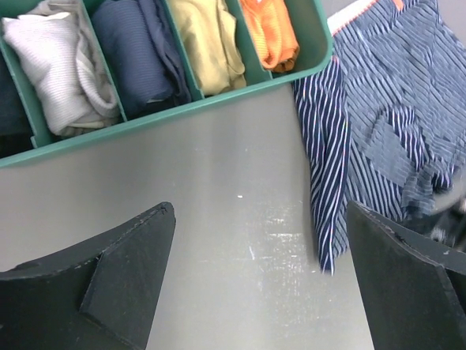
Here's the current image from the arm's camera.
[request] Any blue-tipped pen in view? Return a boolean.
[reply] false
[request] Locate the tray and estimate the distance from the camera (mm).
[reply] (315,54), 279mm
